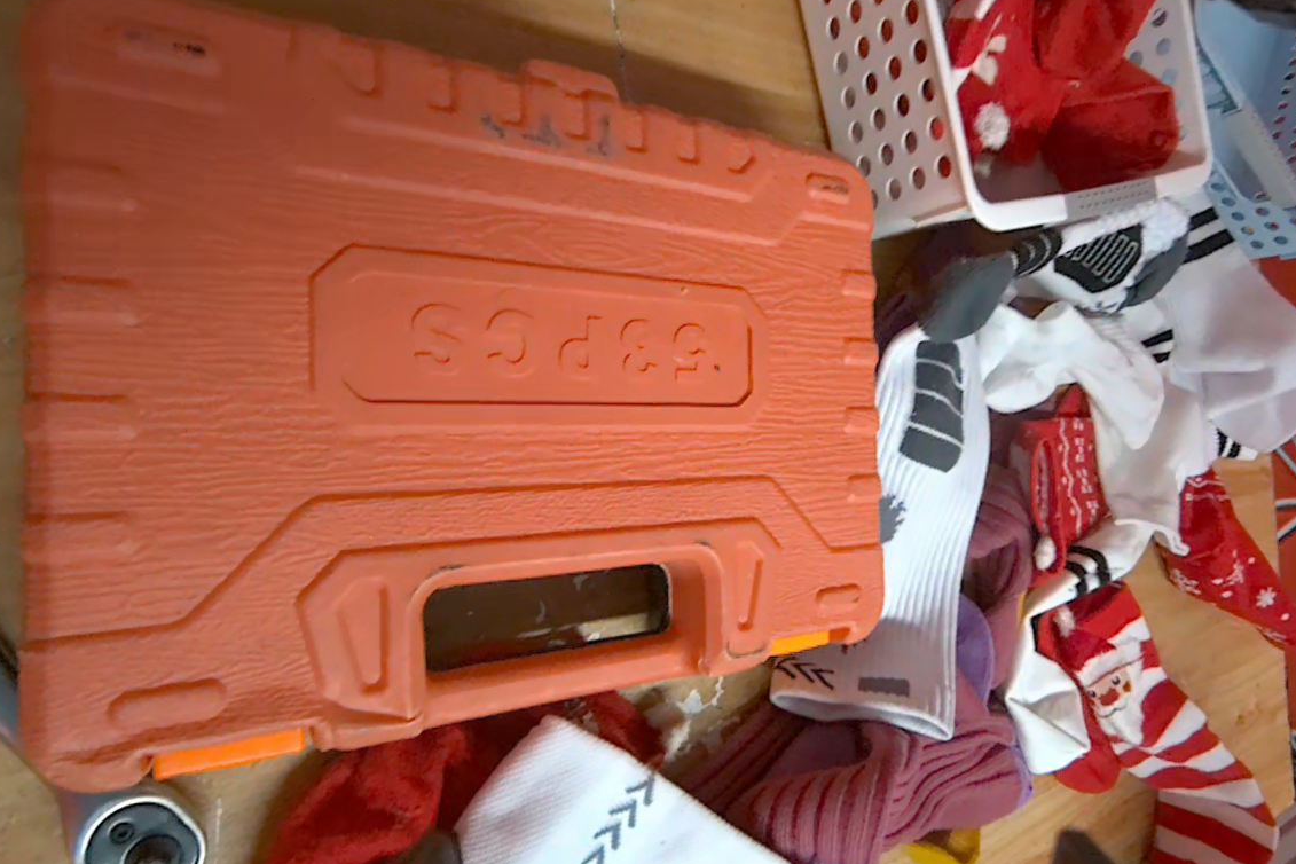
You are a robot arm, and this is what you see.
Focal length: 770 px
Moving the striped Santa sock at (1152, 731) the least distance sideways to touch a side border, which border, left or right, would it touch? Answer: Right.
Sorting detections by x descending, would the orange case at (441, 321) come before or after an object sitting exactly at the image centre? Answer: After.
